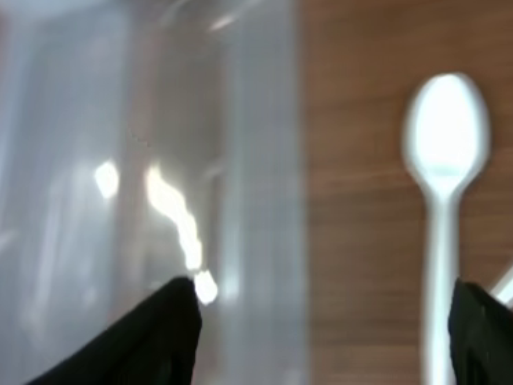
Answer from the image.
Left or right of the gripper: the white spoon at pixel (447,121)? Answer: Right.
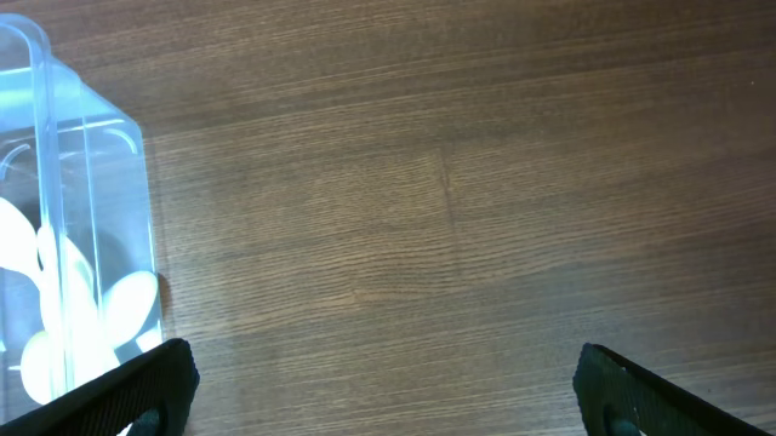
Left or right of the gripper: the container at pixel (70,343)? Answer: Left.
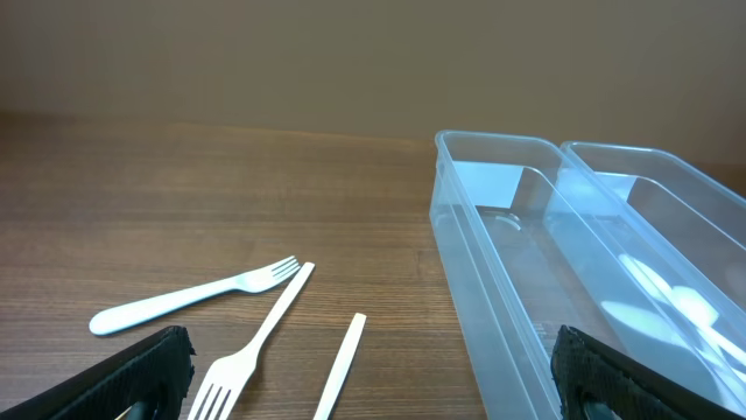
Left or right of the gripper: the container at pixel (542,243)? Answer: Right.
